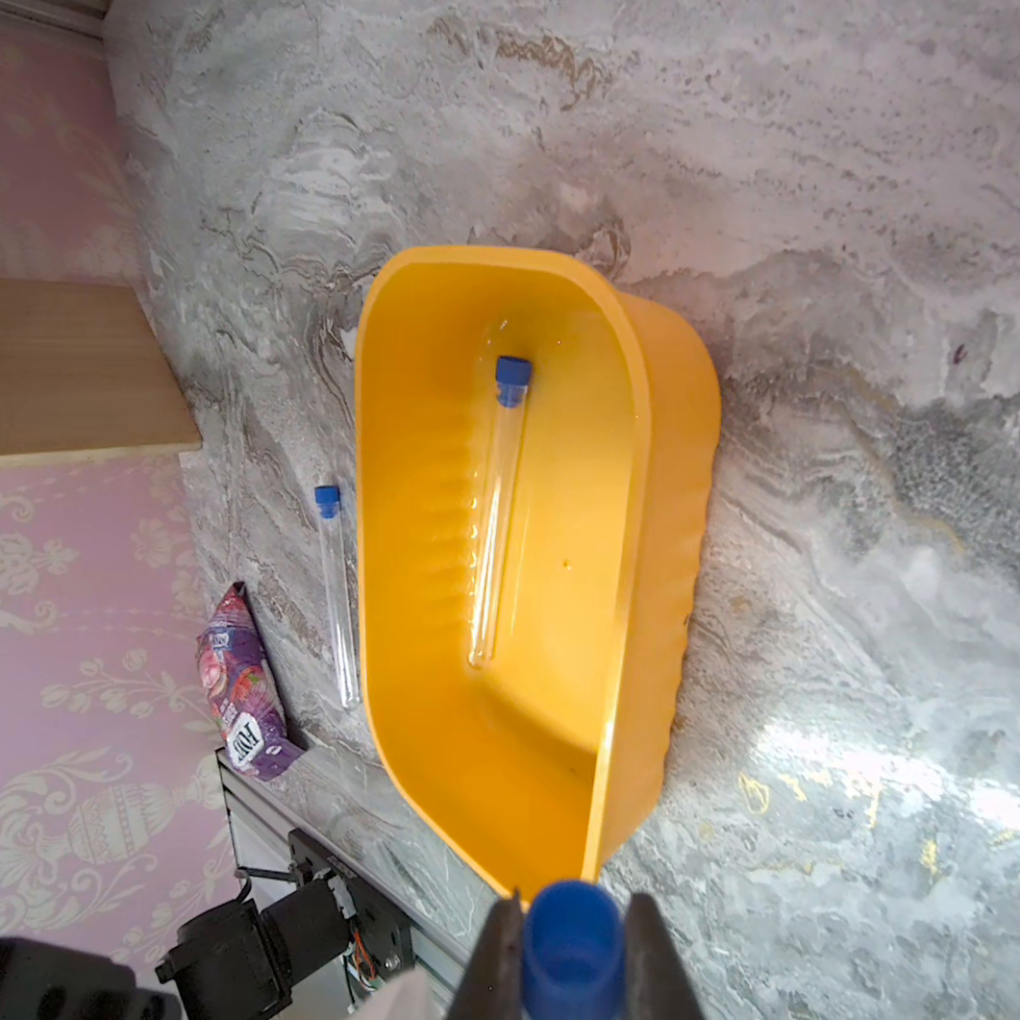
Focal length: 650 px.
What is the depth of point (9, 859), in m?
0.66
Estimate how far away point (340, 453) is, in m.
0.45
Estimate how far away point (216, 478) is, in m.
0.62
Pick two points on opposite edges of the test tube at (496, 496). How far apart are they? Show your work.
Physical size: about 15.9 cm
Opposite edges: (474, 666), (515, 358)
Apparent size = sqrt((515 - 474)^2 + (666 - 358)^2) = 311 px
